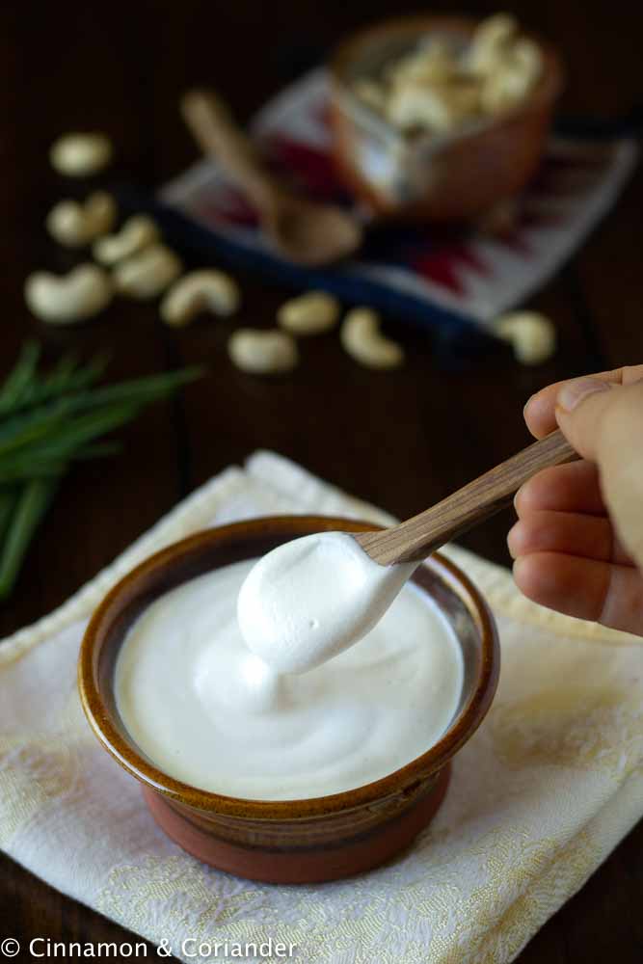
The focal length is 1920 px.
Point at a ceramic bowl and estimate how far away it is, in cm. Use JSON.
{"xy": [286, 822], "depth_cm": 49.9}
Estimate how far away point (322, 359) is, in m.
0.728
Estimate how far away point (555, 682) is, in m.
0.579
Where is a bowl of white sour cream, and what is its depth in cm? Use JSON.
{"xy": [283, 727], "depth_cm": 52.4}
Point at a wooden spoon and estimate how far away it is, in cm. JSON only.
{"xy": [465, 504], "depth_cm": 49.8}
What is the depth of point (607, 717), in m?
0.564
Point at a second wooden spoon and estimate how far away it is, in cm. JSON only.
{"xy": [266, 193], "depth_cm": 77.3}
